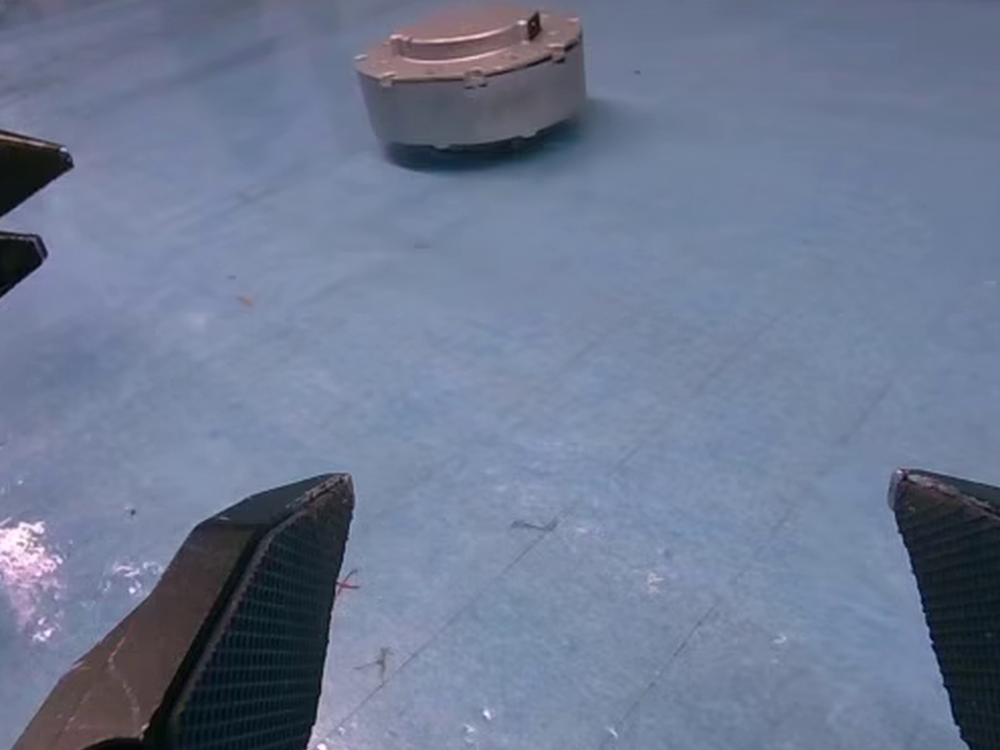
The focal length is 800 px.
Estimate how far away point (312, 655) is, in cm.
8.9
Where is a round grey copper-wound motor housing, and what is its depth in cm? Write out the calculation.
Position in the image: (477, 75)
Edges: (362, 86), (583, 64)
Apparent size = sqrt((583 - 362)^2 + (86 - 64)^2) = 222 px
Physical size ≈ 9.7 cm
Distance from the camera = focal length * physical size / apparent size = 800 * 9.7 / 222 = 35.0 cm
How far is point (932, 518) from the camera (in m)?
0.095
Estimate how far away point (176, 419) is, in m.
0.232
